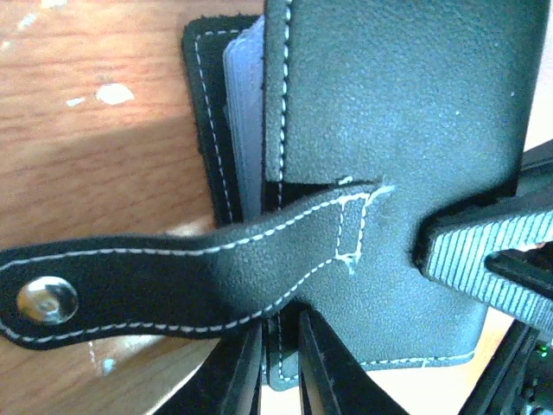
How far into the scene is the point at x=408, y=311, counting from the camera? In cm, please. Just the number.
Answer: 9.5
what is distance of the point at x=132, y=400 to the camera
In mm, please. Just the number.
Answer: 82
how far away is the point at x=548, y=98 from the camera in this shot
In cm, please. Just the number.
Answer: 29.5
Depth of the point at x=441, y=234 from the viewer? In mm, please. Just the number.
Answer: 81
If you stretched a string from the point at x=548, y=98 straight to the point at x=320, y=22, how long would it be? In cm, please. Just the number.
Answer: 33.7
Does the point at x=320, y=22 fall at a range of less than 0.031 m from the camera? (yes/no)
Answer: no
